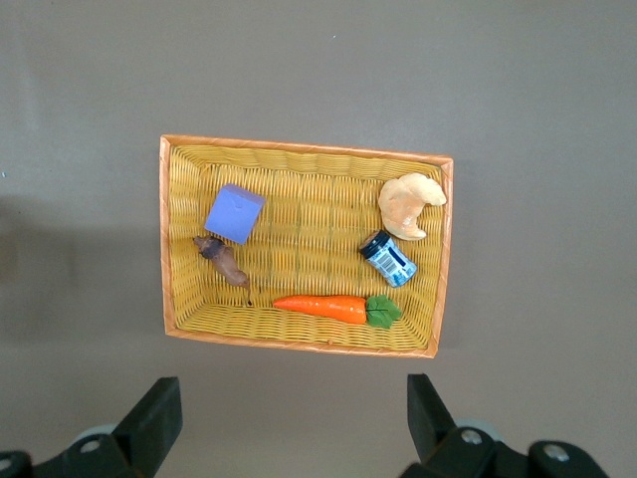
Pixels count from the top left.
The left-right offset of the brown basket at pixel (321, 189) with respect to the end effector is 0.6 inches right.
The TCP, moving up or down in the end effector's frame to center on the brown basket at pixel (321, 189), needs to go 3.4 inches up.
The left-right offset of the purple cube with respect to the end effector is 3.9 inches left.
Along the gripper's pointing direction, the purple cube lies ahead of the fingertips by 14.4 inches.
